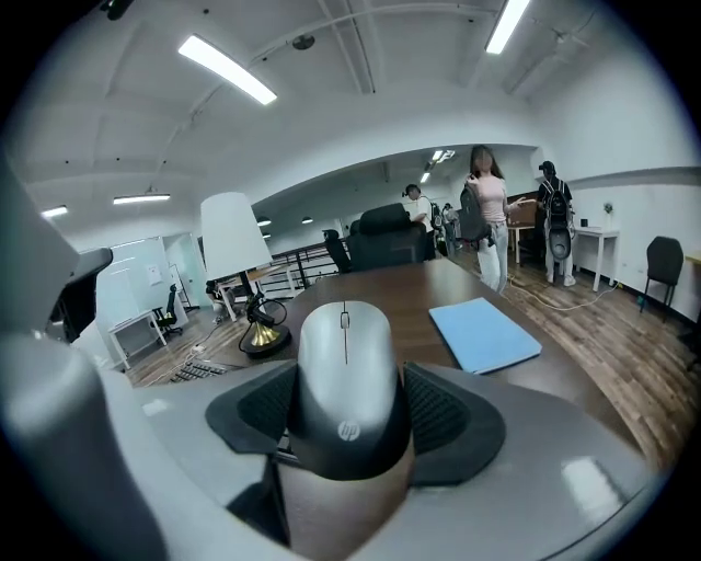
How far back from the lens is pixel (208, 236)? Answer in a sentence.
The estimated depth of pixel (208, 236) from the camera is 28.9 cm.
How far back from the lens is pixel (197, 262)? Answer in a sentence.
The estimated depth of pixel (197, 262) from the camera is 384.7 cm.
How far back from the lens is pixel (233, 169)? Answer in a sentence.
The estimated depth of pixel (233, 169) from the camera is 288.3 cm.
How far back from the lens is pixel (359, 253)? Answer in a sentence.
The estimated depth of pixel (359, 253) from the camera is 134.3 cm.
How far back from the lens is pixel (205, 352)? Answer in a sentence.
The estimated depth of pixel (205, 352) from the camera is 183.9 cm.
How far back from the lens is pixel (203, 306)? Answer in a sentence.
The estimated depth of pixel (203, 306) from the camera is 445.5 cm.
